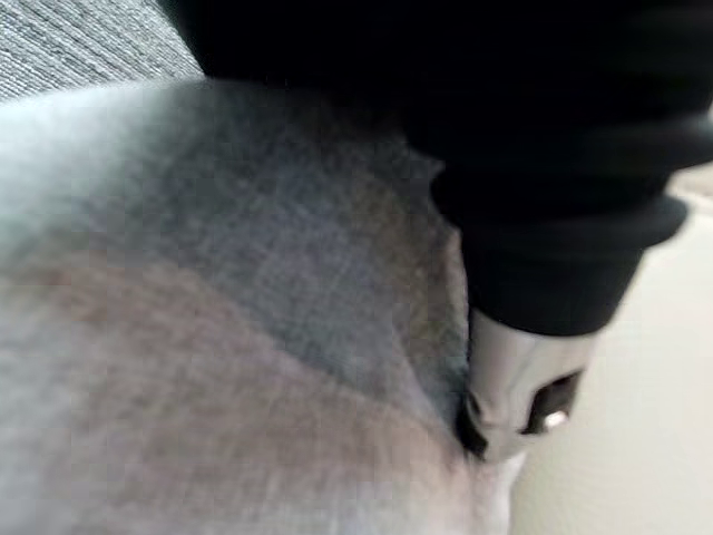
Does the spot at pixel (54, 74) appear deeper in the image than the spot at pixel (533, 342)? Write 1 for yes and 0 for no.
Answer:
1
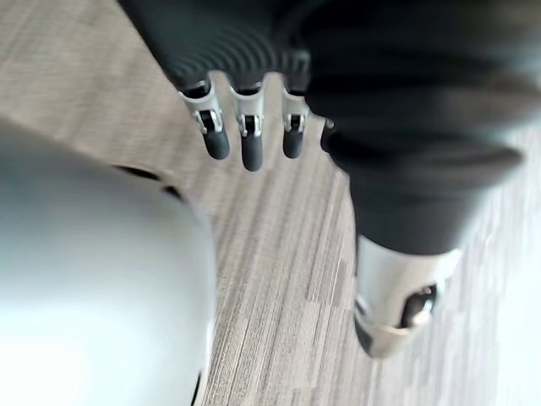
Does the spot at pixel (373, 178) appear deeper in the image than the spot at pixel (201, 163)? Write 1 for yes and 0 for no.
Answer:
0
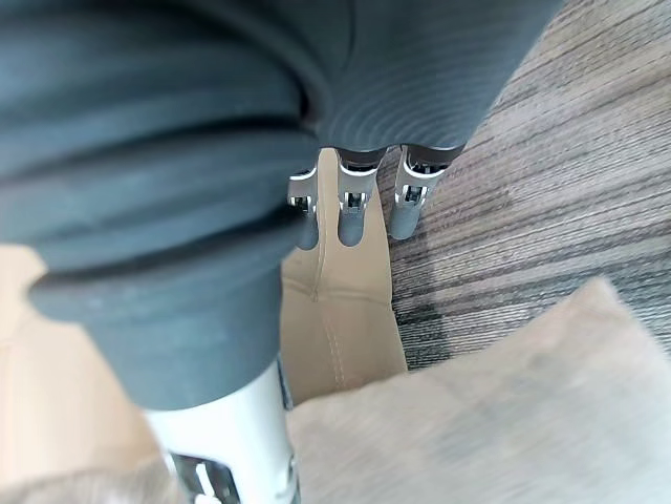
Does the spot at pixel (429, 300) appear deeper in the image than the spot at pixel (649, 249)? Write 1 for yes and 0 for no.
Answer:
1
